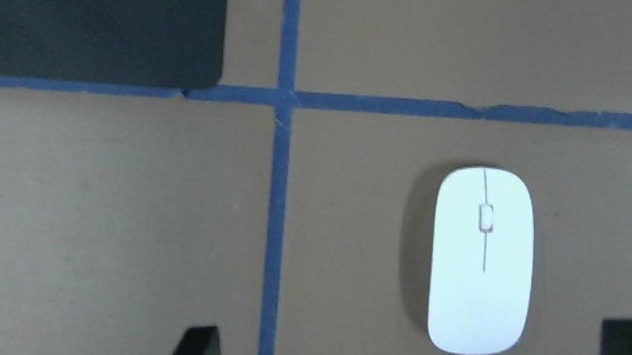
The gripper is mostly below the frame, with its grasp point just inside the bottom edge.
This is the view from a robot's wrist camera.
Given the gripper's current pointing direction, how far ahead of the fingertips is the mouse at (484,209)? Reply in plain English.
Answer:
The mouse at (484,209) is 7.3 inches ahead.
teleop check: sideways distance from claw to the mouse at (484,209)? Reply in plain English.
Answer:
It's 2.2 inches to the right.
